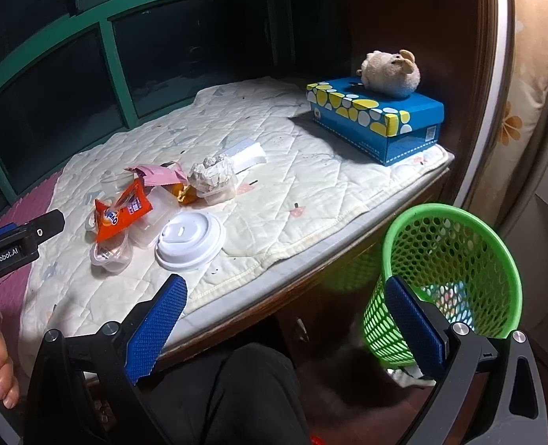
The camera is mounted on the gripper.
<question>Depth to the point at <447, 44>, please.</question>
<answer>Maybe 24.7 centimeters.</answer>
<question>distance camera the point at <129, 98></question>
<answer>About 63.1 centimeters from the camera.</answer>
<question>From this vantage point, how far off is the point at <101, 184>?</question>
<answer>44.5 centimeters, roughly.</answer>
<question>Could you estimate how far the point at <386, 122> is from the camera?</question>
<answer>Approximately 28.6 centimeters.</answer>
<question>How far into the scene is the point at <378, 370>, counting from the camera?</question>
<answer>Approximately 61.0 centimeters.</answer>
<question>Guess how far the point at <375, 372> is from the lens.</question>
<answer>Estimated at 60.9 centimeters.</answer>
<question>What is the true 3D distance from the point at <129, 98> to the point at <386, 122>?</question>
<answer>Looks like 77.7 centimeters.</answer>
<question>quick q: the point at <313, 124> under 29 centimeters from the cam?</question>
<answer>no</answer>
